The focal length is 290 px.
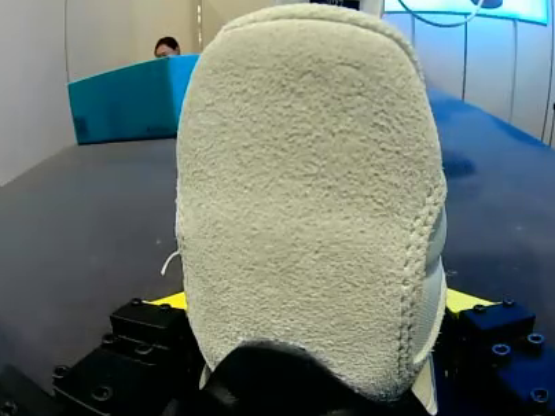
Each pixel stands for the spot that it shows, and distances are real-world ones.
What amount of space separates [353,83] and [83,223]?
281 millimetres

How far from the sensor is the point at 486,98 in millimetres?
1641

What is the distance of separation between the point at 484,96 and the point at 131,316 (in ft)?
7.804

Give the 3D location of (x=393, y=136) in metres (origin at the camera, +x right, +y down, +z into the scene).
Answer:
(0.021, -0.013, 0.049)

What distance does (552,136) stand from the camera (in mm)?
1512

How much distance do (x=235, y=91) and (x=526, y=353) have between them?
0.297 ft

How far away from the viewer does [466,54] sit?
156.3cm

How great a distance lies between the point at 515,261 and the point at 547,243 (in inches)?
1.68

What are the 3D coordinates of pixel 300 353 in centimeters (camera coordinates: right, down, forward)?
(0.4, 3.1, 5.7)

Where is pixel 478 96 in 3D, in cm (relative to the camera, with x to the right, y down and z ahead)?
(148.6, -81.5, 167.1)

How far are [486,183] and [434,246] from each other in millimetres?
254

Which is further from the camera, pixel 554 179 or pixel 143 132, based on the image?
pixel 143 132

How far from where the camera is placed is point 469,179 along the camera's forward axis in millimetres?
248

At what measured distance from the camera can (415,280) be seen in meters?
0.052

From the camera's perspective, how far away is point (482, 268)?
143 millimetres

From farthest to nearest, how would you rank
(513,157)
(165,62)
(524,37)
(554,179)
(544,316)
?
(524,37) > (165,62) > (513,157) > (554,179) > (544,316)

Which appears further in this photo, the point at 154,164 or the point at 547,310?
the point at 154,164

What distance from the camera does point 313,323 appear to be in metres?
0.055

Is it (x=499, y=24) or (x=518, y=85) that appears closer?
(x=499, y=24)

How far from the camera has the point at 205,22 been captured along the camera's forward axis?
2402mm

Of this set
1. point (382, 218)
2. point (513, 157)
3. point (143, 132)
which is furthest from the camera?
point (143, 132)

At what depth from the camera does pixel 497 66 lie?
147.9 centimetres

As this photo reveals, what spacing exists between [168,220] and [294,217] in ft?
0.664
